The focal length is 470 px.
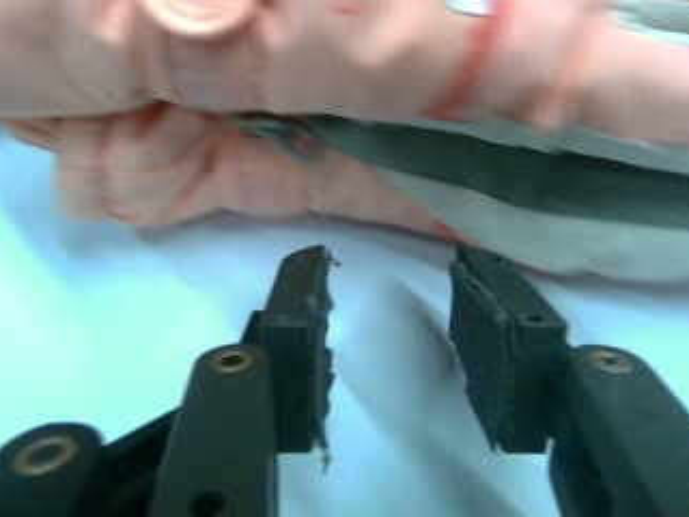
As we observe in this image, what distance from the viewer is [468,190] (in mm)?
111

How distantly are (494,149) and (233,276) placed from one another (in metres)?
0.077

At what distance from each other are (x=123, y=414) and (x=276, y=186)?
0.069 meters

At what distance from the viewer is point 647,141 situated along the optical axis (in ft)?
0.287

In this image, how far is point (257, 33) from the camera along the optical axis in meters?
0.086

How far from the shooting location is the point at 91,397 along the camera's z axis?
4.64 inches

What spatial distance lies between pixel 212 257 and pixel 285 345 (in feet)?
0.248

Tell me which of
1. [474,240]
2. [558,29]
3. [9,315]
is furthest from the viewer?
[9,315]

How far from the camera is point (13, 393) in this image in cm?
11.9

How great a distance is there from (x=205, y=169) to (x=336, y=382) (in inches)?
2.57

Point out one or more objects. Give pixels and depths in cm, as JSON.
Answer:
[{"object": "bare counter", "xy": [24, 324], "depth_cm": 12.9}]

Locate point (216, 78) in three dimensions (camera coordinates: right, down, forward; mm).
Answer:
(-26, -36, 94)

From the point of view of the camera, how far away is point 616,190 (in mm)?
104

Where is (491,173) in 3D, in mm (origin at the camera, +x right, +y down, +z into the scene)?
(34, -20, 108)

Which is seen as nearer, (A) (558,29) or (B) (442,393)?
(A) (558,29)

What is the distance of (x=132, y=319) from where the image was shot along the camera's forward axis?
0.421ft

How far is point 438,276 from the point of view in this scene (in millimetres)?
127

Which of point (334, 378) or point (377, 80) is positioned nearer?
point (377, 80)
